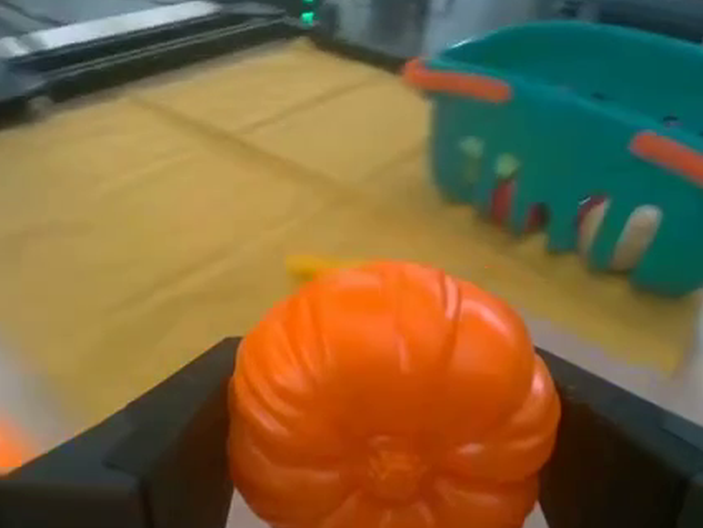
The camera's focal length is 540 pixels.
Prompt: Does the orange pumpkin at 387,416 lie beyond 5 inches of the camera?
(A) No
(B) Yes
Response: (A)

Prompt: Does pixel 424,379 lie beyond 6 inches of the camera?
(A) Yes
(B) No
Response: (B)

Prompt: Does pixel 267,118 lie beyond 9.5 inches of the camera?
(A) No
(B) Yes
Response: (B)

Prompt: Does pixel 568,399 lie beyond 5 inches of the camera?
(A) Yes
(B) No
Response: (B)

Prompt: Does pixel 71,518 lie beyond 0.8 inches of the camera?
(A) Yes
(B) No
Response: (A)

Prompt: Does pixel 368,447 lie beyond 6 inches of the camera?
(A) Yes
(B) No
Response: (B)

